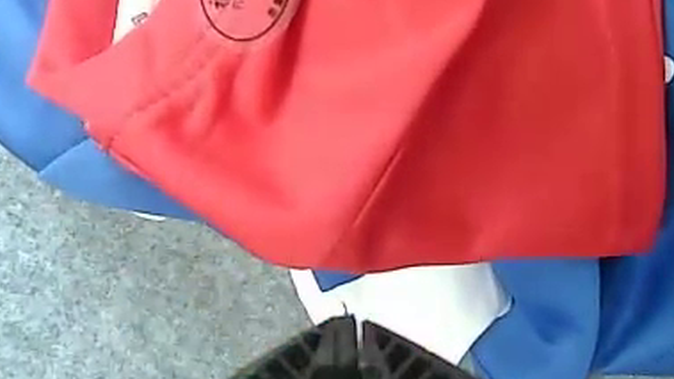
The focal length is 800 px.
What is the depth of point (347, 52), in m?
0.18
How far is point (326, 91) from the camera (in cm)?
17.8
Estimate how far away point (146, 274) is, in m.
0.29
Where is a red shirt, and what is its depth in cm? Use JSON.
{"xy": [408, 41], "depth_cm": 17.1}
